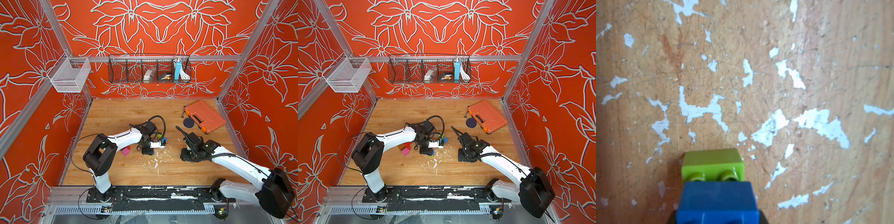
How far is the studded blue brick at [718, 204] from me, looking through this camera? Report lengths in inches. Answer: 3.1 inches.
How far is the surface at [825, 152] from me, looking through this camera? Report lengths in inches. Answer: 5.2 inches.
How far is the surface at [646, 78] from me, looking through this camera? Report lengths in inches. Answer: 4.0 inches.
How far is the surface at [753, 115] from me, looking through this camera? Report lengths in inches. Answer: 4.6 inches.
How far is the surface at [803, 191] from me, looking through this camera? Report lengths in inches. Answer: 5.2 inches.
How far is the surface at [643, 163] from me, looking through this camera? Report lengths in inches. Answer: 4.3 inches.
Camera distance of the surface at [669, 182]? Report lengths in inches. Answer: 4.5 inches.
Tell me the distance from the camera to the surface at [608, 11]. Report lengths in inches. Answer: 3.6 inches.
